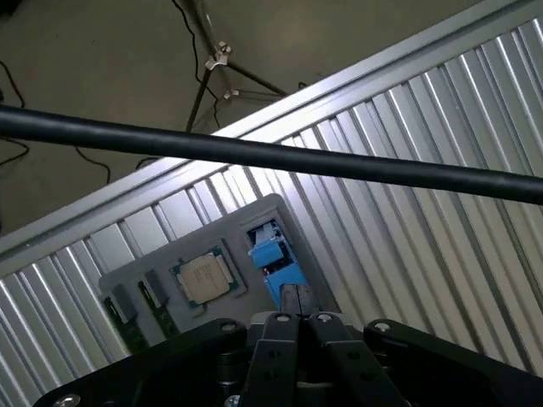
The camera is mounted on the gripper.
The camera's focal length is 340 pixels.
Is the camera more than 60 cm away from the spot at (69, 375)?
nope

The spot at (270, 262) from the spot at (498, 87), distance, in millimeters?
Estimated: 319 mm.

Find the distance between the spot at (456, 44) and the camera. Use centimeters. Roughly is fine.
About 34 cm from the camera.

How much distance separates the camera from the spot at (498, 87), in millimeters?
It's 340 mm away.

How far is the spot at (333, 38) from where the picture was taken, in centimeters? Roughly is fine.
121 cm.

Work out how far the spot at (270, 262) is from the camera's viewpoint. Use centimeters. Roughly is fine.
Looks like 18 cm.

